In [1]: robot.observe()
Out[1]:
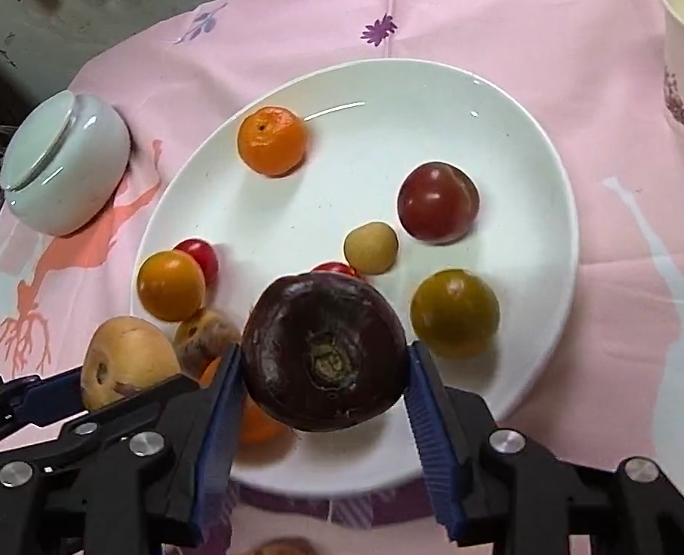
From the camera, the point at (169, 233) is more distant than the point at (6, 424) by 0.153 meters.
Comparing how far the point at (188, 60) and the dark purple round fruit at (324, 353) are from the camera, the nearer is the dark purple round fruit at (324, 353).
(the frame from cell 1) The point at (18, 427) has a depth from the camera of 0.147 meters.
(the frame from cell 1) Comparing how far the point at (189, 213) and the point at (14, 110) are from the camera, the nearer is the point at (189, 213).
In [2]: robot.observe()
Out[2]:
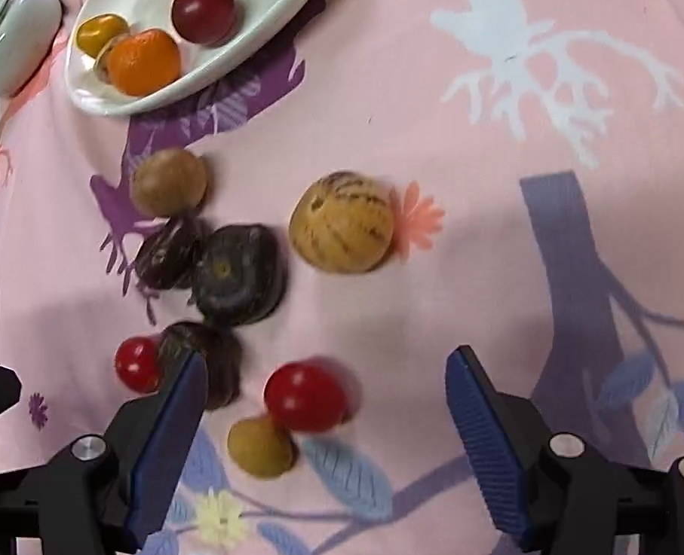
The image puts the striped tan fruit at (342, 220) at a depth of 0.169 meters.
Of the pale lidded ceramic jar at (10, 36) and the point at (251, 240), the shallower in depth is the point at (251, 240).
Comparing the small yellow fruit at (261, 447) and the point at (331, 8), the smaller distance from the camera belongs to the small yellow fruit at (261, 447).
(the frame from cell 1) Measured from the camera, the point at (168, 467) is 0.074 meters away.
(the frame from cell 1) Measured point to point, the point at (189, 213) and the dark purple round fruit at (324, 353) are 0.223 meters apart.
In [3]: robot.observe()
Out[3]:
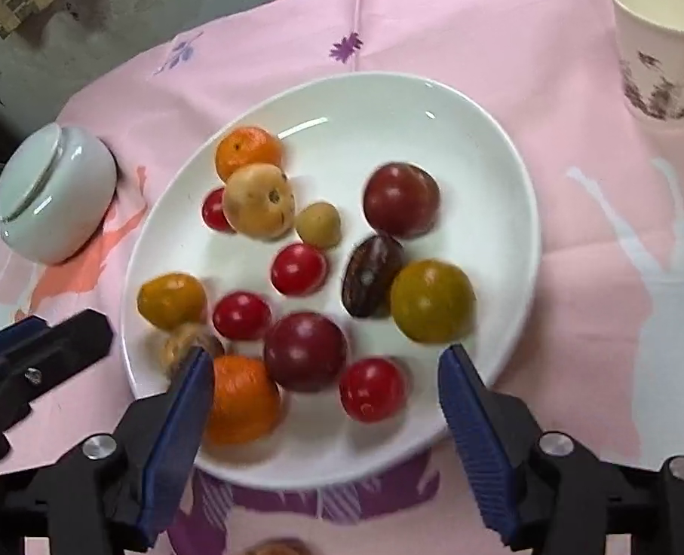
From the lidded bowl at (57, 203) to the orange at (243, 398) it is 0.269 meters.
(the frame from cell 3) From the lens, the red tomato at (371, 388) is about 0.197 meters away.
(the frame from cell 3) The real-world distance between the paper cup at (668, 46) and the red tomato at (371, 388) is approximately 0.214 meters.
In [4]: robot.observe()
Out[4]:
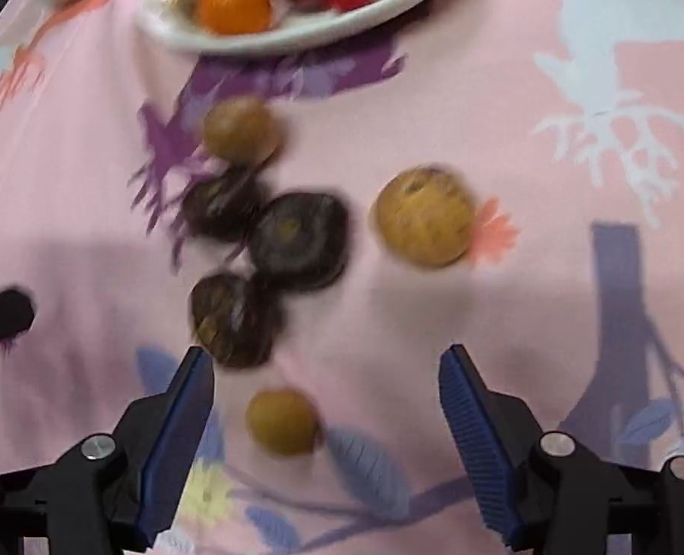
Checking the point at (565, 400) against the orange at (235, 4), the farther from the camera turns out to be the orange at (235, 4).
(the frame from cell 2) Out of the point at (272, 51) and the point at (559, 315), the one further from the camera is the point at (272, 51).
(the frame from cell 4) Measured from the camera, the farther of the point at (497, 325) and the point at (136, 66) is the point at (136, 66).
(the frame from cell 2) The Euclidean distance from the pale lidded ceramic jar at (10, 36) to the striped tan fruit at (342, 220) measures 0.440 meters.
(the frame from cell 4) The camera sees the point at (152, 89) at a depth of 0.269 meters.
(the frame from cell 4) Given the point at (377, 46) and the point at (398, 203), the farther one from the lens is the point at (377, 46).
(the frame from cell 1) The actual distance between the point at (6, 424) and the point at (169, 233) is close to 0.178 meters.
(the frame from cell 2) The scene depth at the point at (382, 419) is 0.183 meters.
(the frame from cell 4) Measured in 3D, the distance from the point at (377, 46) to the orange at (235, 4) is 0.086 meters.
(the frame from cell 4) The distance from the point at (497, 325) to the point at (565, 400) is 0.043 meters.
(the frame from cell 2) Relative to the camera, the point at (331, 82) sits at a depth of 0.221 meters.
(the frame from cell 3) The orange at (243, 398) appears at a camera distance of 0.210 meters.
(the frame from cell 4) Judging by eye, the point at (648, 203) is 0.175 meters from the camera.
